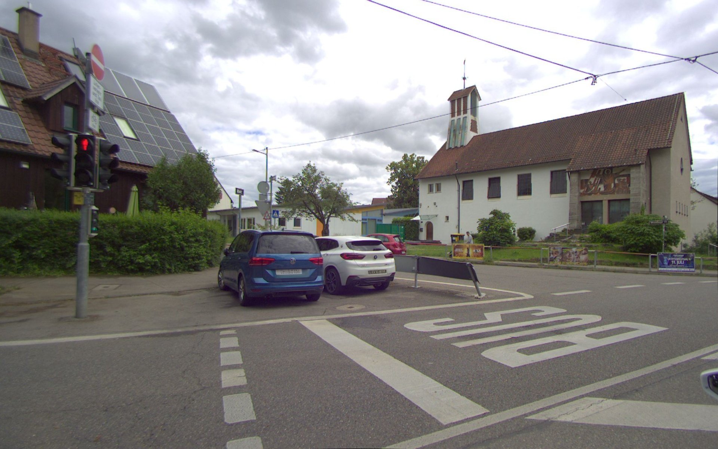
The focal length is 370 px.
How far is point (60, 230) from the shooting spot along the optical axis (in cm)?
1116

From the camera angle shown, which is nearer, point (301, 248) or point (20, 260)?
point (301, 248)

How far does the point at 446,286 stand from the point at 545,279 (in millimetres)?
4019

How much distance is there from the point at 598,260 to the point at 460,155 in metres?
26.2

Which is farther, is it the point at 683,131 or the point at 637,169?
the point at 683,131

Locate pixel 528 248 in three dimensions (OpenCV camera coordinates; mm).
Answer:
(10816, 1303, 23905)

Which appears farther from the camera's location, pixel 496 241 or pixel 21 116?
pixel 496 241

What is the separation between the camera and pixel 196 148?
15.6 metres

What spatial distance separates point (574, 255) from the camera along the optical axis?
770 inches

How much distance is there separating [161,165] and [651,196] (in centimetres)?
3511

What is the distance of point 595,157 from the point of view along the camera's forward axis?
31.5m

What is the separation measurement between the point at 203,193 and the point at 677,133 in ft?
130

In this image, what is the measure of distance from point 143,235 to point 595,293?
43.9 feet

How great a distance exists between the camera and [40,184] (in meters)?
12.7

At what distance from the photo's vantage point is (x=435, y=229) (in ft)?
149

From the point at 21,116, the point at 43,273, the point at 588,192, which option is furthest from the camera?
the point at 588,192

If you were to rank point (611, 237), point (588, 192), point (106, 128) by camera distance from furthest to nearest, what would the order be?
point (588, 192), point (611, 237), point (106, 128)

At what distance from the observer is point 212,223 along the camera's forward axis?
14709 mm

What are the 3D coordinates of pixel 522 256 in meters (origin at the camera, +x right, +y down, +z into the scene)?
(9.72, 1.69, 22.25)

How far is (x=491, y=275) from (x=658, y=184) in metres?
26.0

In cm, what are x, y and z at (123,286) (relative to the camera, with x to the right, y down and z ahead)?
(-607, 146, 939)

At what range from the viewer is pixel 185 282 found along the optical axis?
1045cm

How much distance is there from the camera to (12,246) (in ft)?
35.5
